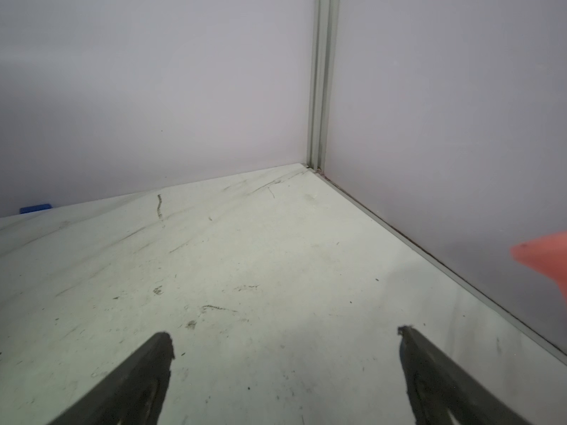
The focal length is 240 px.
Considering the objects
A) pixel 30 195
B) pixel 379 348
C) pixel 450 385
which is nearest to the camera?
pixel 450 385

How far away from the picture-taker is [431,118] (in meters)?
0.307

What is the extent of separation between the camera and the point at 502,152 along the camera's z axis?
0.251 m

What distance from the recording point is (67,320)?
212 mm

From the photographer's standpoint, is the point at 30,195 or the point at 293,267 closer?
the point at 293,267

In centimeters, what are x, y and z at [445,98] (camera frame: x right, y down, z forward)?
(19.6, -12.9, 28.7)

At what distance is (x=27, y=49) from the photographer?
295 mm

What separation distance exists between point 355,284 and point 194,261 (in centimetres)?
17.9

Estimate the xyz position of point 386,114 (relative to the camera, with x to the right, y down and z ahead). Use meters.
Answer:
(0.159, -0.143, 0.368)

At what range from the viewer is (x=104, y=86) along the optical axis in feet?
1.127

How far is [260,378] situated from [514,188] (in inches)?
11.80

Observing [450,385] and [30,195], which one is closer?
[450,385]

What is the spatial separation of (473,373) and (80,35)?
0.544 m

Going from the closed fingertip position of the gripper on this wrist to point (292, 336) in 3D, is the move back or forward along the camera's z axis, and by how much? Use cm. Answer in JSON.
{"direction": "forward", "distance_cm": 10.8}

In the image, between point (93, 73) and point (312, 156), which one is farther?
point (312, 156)

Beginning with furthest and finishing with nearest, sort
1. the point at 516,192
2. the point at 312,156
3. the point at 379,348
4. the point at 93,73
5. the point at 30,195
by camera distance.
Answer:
the point at 312,156 → the point at 30,195 → the point at 93,73 → the point at 516,192 → the point at 379,348

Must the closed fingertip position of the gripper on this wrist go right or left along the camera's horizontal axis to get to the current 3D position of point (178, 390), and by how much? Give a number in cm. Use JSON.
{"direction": "left", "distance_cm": 7.2}

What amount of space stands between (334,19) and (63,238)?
20.28 inches

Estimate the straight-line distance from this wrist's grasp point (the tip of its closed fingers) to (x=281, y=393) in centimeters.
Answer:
10.3

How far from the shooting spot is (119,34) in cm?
32.4

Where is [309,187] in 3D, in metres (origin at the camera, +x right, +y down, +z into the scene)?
(0.046, -0.042, 0.420)

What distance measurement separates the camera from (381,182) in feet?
1.335

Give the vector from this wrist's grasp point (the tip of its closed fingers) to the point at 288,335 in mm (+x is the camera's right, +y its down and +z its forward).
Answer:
(6, 49, 109)

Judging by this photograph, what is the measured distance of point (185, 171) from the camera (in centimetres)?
45.2

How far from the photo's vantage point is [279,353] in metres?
0.192

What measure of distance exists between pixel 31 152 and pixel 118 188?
0.116m

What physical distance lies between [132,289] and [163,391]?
183 millimetres
